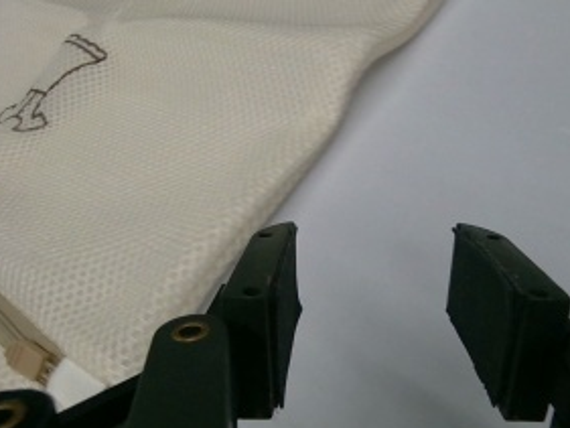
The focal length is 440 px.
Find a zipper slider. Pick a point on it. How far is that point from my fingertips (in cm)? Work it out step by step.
Where the fingertips would meet: at (370, 277), depth ≈ 11.2 cm
Zipper slider: at (33, 362), depth ≈ 16.2 cm
Ahead = object depth - fingertip depth = 16.2 - 11.2 = 5.0 cm
Right of the fingertips ≈ -12.1 cm
Down from the fingertips ≈ 3.5 cm
Straight-line distance = sqrt(ahead^2 + right^2 + down^2) = sqrt(5.0^2 + (-12.1)^2 + 3.5^2) = 13.6 cm
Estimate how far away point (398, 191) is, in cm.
18.0
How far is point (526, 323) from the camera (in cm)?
7.5
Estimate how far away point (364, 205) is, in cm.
17.8
